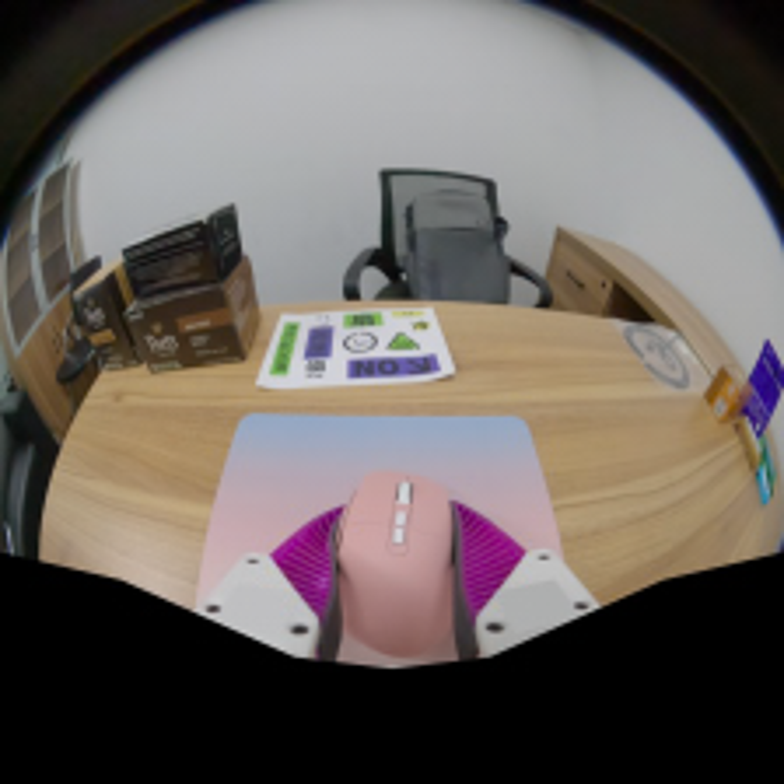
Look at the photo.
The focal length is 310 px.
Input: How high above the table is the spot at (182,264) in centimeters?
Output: about 12.7 centimeters
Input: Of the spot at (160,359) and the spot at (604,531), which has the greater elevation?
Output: the spot at (160,359)
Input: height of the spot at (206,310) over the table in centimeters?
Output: about 7.3 centimeters
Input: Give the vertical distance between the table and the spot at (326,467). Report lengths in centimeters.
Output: about 0.0 centimeters
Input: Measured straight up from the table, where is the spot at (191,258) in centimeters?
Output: about 13.1 centimeters
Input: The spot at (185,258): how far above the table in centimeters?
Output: about 13.3 centimeters
